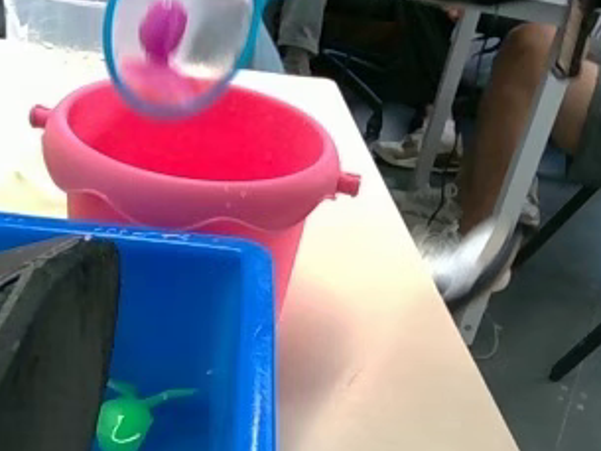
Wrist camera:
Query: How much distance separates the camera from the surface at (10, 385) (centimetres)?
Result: I'd say 6.3 centimetres.
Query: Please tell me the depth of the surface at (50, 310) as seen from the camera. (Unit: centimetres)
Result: That's 7.4 centimetres.
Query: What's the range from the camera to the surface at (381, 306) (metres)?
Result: Somewhere near 0.404 metres.
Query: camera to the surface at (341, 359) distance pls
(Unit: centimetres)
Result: It's 35.9 centimetres away.
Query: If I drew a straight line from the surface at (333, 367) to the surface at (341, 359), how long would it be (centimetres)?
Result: Close to 0.8 centimetres.
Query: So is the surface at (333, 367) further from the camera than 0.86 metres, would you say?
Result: nope
